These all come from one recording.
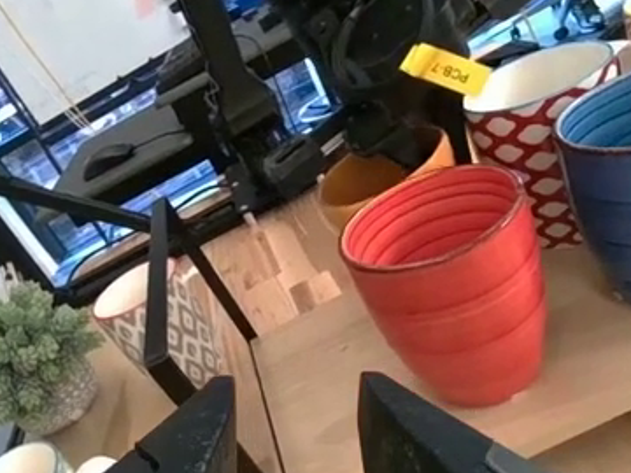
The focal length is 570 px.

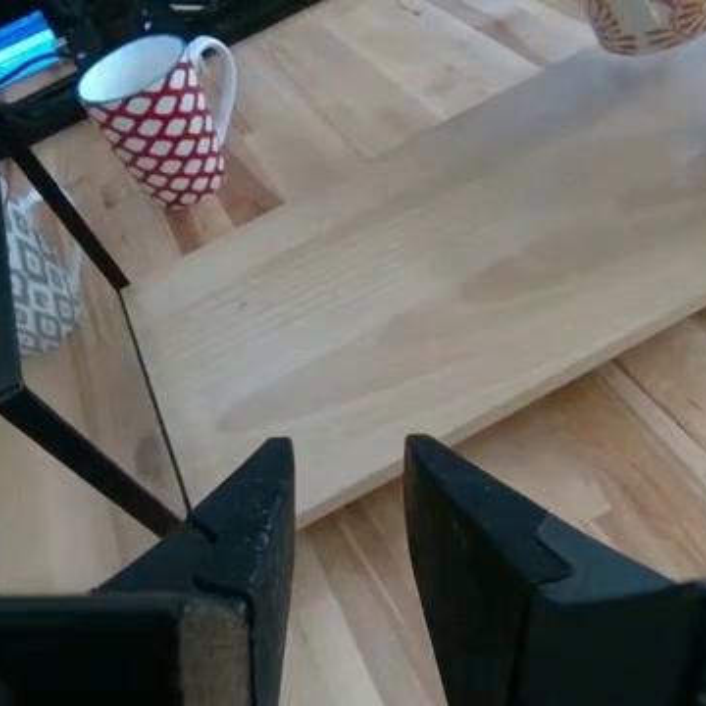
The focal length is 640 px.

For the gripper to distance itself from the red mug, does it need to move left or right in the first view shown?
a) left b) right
a)
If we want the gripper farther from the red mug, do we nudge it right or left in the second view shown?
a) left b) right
b)
